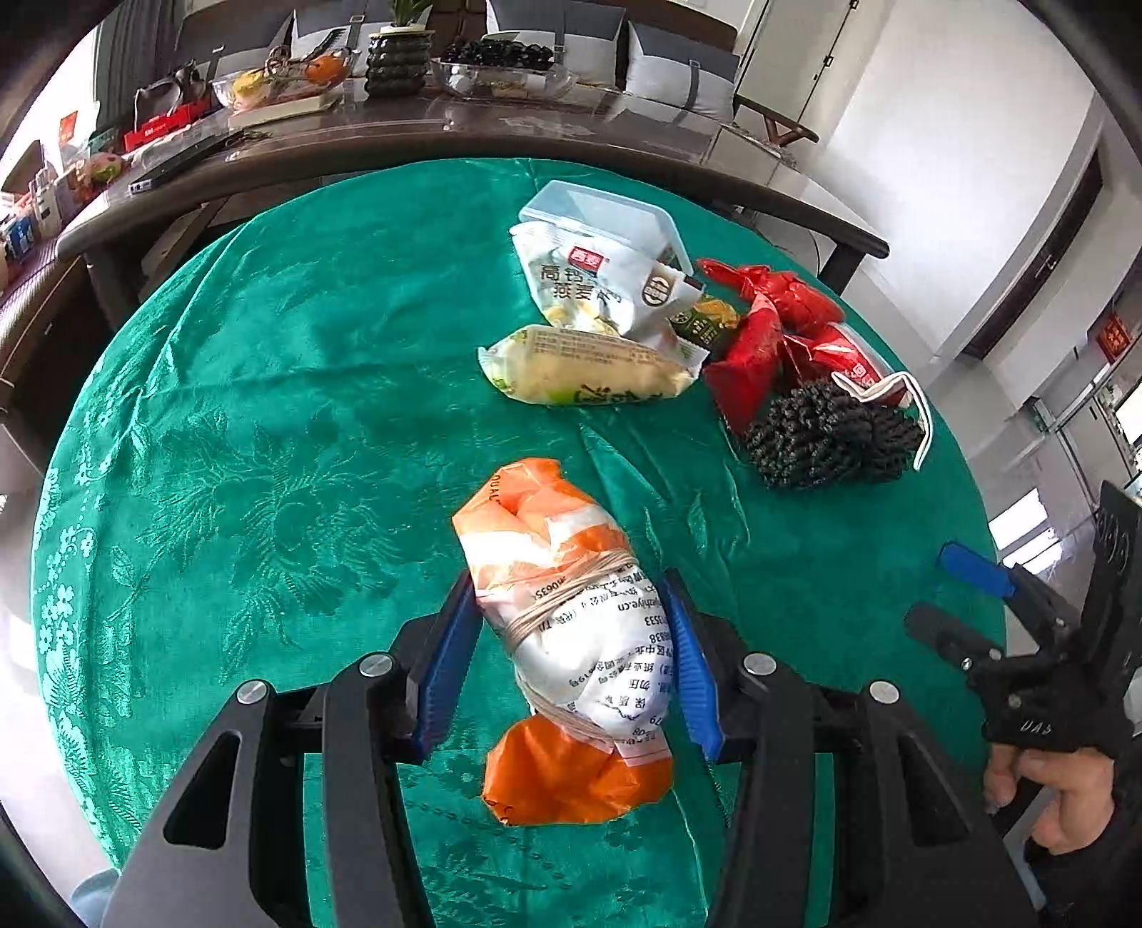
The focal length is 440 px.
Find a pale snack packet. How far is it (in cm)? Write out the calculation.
Pixel: (586, 366)
Opposite edges: (477, 358), (694, 381)
Span in the image = √((694 − 477)² + (381 − 358)²) = 218 px
Actual span ≈ 9.3 cm
Distance from the camera = focal length × actual span / span in the image = 440 × 9.3 / 218 = 18.8 cm
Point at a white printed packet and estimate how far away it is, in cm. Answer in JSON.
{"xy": [583, 280], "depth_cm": 18.9}
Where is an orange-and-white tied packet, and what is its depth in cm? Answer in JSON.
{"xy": [571, 642], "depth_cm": 9.6}
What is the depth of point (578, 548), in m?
0.106
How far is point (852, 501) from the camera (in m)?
0.207
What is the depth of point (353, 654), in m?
0.118
